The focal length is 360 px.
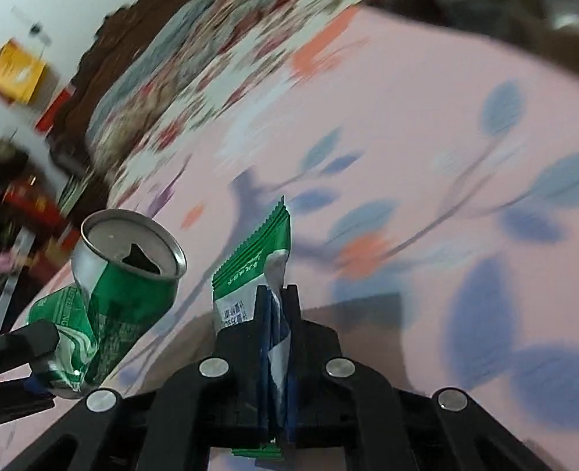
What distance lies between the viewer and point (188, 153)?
50.0 centimetres

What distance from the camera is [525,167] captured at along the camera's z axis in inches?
5.33

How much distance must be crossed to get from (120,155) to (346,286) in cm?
145.6

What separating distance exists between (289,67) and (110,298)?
1.348ft

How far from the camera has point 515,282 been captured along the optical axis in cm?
11.5

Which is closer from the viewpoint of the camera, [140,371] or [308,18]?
[140,371]

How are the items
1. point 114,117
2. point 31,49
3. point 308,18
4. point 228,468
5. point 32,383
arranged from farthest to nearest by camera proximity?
point 31,49 > point 114,117 > point 308,18 > point 32,383 > point 228,468

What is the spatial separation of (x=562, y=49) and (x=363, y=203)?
0.203m

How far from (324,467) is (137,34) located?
2503mm

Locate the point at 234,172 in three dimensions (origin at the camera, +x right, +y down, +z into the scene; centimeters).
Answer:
(-5.2, -5.9, 33.2)

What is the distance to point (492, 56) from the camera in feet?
0.599

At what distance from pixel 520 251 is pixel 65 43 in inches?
103.47

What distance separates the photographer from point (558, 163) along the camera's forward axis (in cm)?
12.3

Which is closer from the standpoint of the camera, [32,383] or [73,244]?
[32,383]

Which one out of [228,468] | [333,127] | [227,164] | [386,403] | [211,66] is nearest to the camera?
[386,403]

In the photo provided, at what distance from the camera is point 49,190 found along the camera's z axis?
2090mm

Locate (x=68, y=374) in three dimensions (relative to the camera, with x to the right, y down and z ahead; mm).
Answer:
(-107, 70, 143)

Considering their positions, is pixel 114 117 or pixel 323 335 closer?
pixel 323 335

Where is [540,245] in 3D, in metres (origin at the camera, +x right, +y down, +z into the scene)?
(0.097, 0.005, 0.114)

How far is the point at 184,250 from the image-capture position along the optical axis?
29.8 cm

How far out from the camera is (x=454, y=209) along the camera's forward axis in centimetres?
15.2

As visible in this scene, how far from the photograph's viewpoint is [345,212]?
19.9 centimetres

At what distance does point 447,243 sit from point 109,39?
97.74 inches
